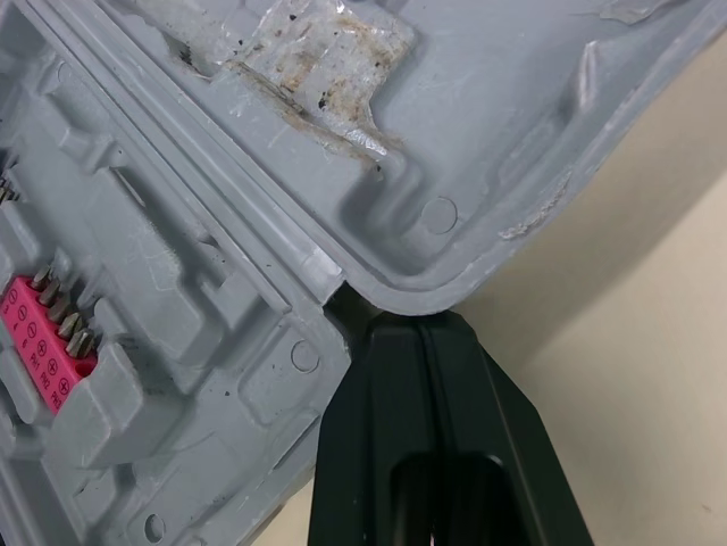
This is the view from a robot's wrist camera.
Query: the depth at pixel (x=611, y=505)? Reply in plain English.
Result: The depth of pixel (x=611, y=505) is 0.083 m.
Query: Tell me which of pixel (x=40, y=79) and pixel (x=166, y=65) sits nearer to the lens. Reply in plain English.
Result: Comparing how far pixel (x=40, y=79) and pixel (x=166, y=65) are from the camera, the nearer is pixel (x=166, y=65).
Query: Guess how far pixel (x=415, y=60) is from the lens. Reply in plain English.
Result: Pixel (x=415, y=60) appears at a camera distance of 0.104 m.
Query: Does pixel (x=142, y=303) fall at a range of less than 0.2 m from the camera?
Result: yes
Query: Roughly how far is pixel (x=142, y=303) from pixel (x=611, y=505) in the actual scene? Reply in plain English.
Result: The estimated distance from pixel (x=611, y=505) to pixel (x=142, y=303) is 0.116 m.
Query: I'm wondering how far pixel (x=415, y=60) is from pixel (x=166, y=65). Reply in plain English.
Result: The vector from pixel (x=166, y=65) to pixel (x=415, y=60) has a length of 0.068 m.
